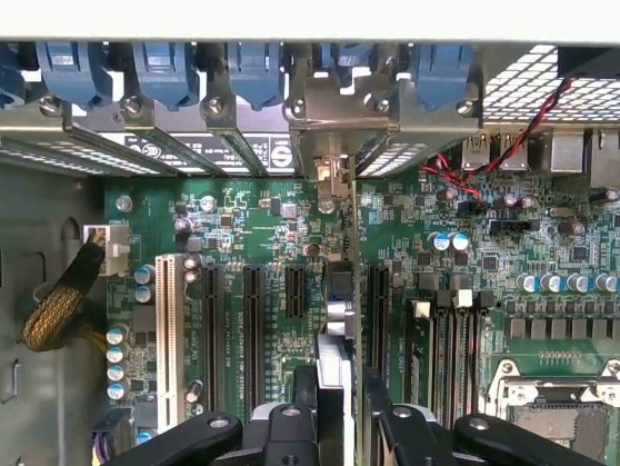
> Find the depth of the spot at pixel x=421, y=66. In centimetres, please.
9.4
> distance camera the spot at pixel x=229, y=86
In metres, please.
0.104
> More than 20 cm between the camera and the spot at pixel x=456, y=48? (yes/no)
No.
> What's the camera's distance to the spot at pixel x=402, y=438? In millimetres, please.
92
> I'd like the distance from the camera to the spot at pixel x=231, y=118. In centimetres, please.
10.9
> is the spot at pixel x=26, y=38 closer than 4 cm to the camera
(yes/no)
No.
